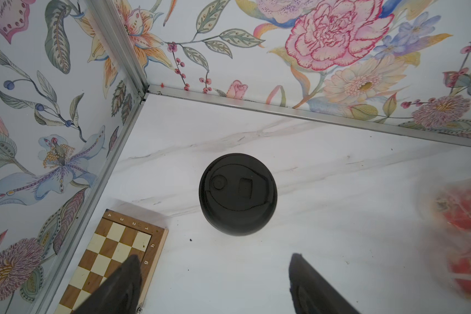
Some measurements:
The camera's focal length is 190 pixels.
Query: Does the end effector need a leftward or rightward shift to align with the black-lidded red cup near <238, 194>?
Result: right
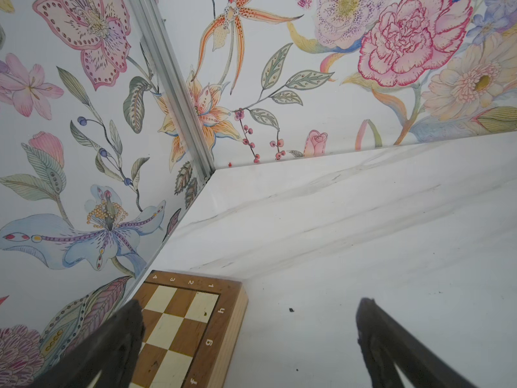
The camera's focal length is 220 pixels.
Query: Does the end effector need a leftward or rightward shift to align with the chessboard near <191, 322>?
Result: left
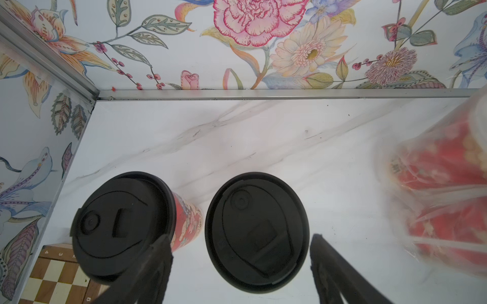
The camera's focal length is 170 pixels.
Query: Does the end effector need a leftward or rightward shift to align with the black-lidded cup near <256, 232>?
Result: right
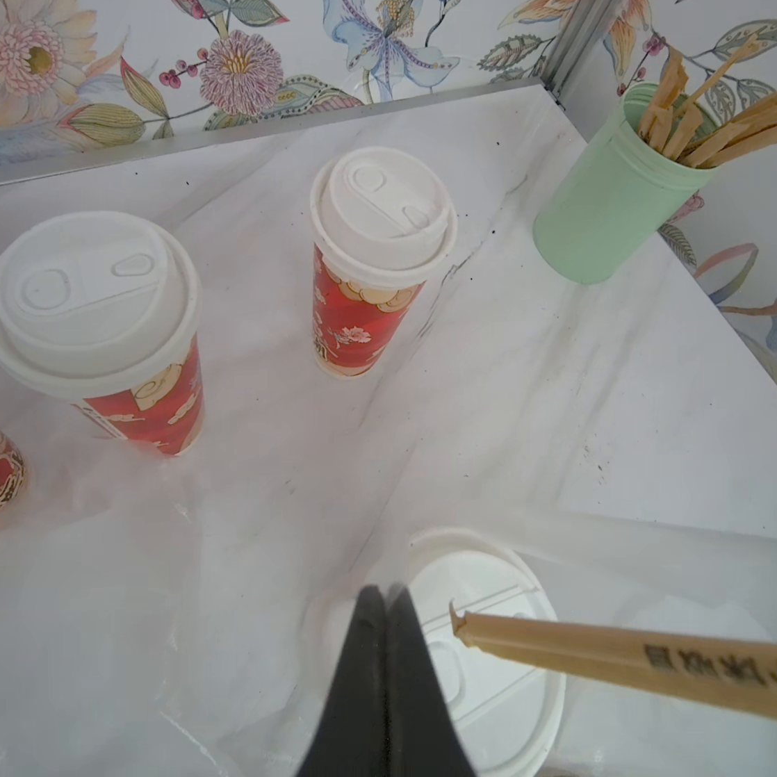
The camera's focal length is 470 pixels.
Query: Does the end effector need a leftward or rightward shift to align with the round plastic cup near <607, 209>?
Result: right
